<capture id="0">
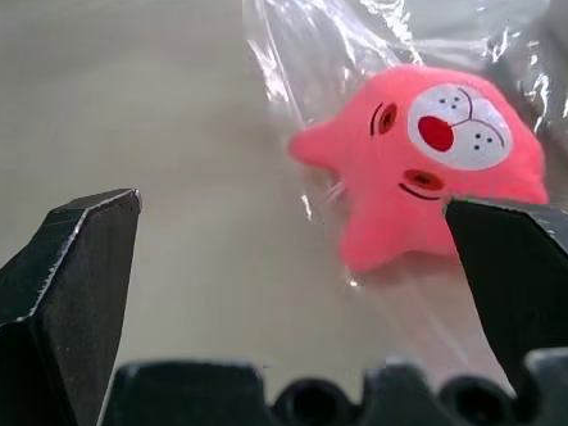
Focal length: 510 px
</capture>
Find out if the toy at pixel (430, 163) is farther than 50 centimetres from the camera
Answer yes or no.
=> no
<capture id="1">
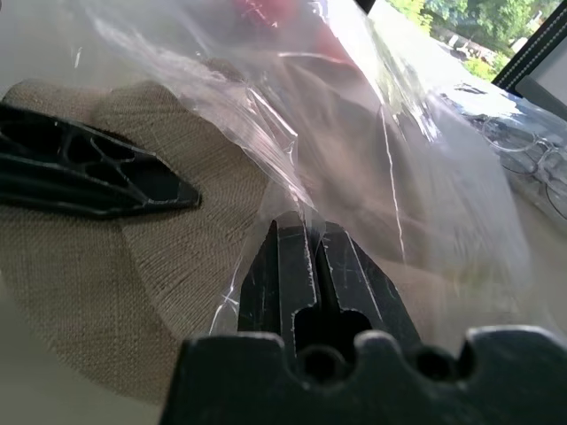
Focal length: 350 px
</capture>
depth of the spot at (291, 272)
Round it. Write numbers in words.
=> seven centimetres
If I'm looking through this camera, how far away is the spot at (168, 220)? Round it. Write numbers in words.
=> eleven centimetres
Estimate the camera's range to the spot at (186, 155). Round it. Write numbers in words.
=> thirteen centimetres
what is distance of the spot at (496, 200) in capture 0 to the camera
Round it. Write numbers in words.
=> nine centimetres
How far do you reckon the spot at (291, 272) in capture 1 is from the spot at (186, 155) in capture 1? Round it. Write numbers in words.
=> eight centimetres
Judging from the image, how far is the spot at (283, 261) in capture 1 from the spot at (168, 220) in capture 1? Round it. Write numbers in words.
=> six centimetres
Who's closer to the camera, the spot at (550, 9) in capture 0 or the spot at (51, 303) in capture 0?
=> the spot at (51, 303) in capture 0
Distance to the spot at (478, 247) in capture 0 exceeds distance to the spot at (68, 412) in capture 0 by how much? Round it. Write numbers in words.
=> three centimetres
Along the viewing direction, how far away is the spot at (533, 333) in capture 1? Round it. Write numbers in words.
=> six centimetres
